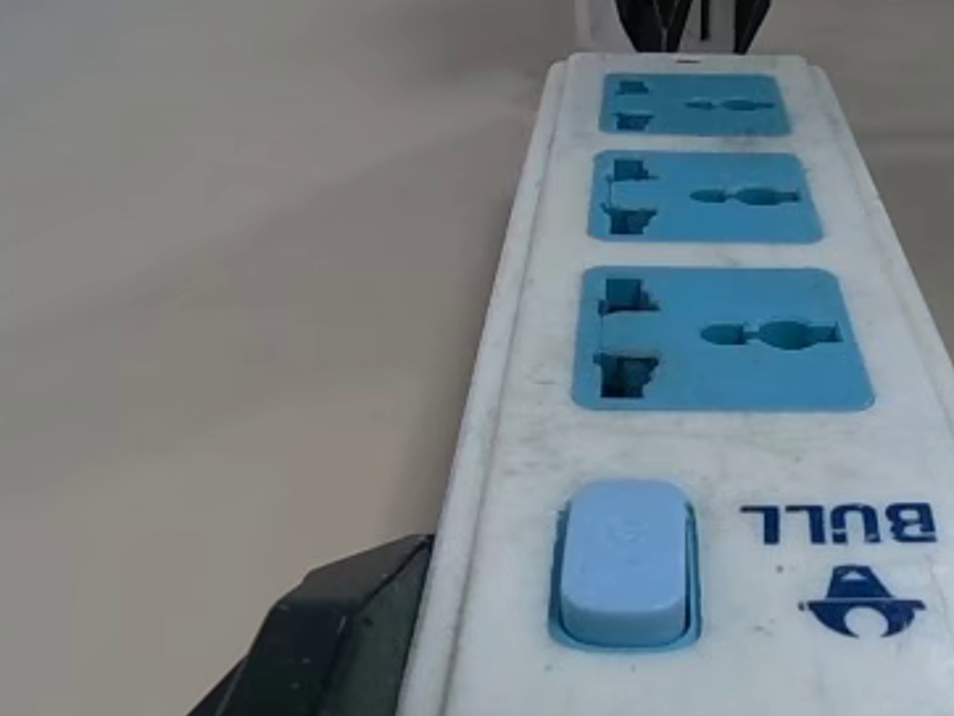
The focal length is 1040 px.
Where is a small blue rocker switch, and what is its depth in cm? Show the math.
Position in the image: (623, 564)
Edge pixels: (554, 565), (699, 565)
Span in the image = 699 - 554 = 145 px
Actual span: about 1.3 cm
Distance from the camera = focal length * actual span / span in the image = 1040 * 1.3 / 145 = 9.3 cm
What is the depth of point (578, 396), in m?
0.115
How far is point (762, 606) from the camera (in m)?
0.089
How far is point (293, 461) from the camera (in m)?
0.163
